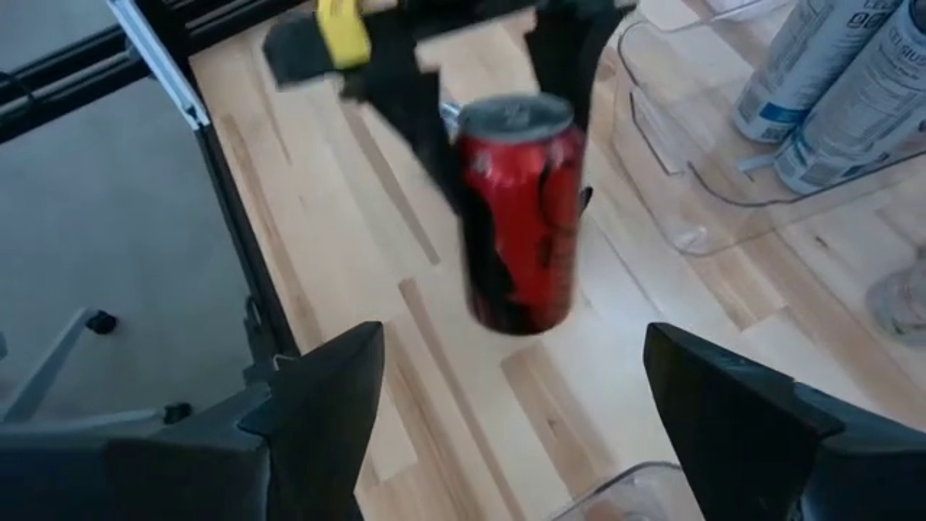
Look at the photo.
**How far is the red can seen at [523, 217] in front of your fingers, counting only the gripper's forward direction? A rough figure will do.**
About 12 centimetres, forward only.

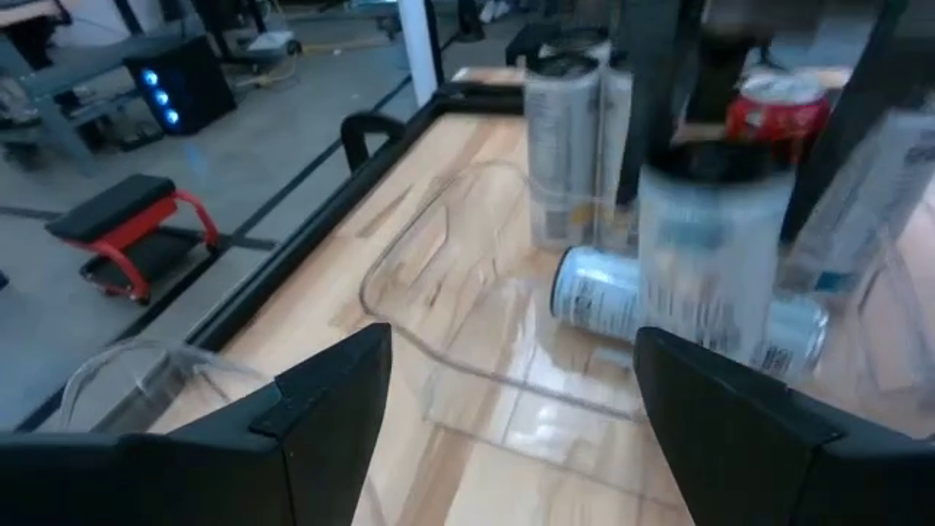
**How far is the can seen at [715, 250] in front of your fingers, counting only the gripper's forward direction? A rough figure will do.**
About 7 centimetres, forward only.

